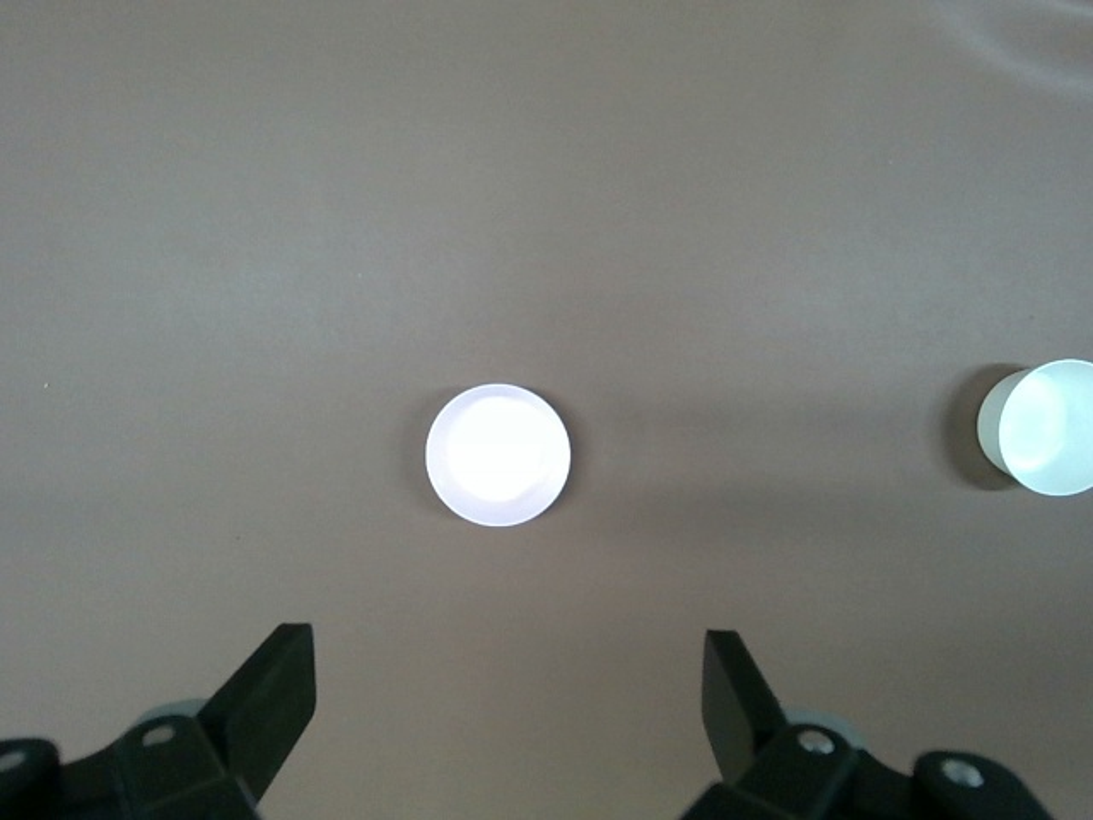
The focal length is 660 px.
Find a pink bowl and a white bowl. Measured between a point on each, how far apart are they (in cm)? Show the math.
Pink bowl: pixel (497, 455), depth ≈ 58.5 cm
White bowl: pixel (1042, 429), depth ≈ 58.1 cm
Difference across the image ≈ 48.3 cm
Depth difference = 58.5 − 58.1 = 0.4 cm
Total distance = √(difference across the image² + depth difference²) = √(48.3² + 0.4²) = 48.3 cm
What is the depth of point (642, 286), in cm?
58.6
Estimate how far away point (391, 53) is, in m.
0.560
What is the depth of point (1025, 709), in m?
0.625
